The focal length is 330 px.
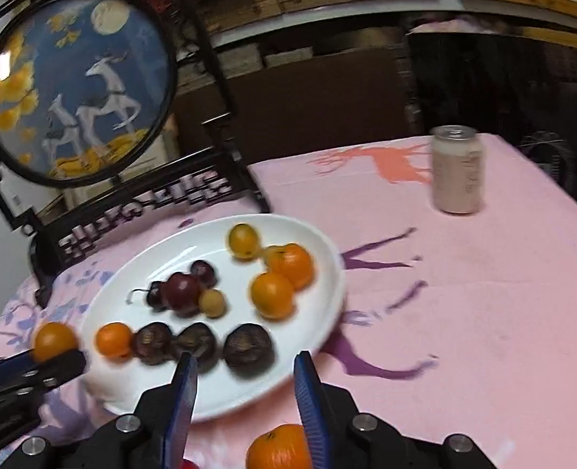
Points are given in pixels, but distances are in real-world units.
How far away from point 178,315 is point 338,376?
0.547 ft

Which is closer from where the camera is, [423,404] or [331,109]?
[423,404]

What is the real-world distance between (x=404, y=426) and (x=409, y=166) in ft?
1.258

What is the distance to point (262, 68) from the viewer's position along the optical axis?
102.3 cm

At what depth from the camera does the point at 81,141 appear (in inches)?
15.20

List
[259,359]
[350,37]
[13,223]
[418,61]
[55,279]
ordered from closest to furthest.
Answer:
[259,359], [13,223], [55,279], [418,61], [350,37]

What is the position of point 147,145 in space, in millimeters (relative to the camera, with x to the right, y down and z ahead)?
(-198, -133, 429)

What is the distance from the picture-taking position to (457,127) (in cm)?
32.7

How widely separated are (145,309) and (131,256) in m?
0.148

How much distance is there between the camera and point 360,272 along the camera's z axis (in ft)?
0.977

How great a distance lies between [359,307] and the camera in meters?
0.264

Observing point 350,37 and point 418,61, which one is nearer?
point 418,61

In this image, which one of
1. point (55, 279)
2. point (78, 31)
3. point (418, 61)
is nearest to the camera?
point (78, 31)

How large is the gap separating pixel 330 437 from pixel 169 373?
0.694ft

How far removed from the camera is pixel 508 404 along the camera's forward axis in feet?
0.514

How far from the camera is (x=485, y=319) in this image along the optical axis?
21.8cm

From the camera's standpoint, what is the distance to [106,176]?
0.418 meters

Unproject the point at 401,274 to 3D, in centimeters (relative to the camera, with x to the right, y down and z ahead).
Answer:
(10.2, 3.4, 28.3)

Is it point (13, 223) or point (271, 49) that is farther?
point (271, 49)

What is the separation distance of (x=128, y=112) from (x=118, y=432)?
0.442 meters

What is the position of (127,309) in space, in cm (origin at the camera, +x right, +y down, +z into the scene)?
(-17.2, 7.8, 31.5)

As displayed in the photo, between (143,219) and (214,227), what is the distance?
0.211 m

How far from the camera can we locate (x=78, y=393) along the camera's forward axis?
0.232 metres
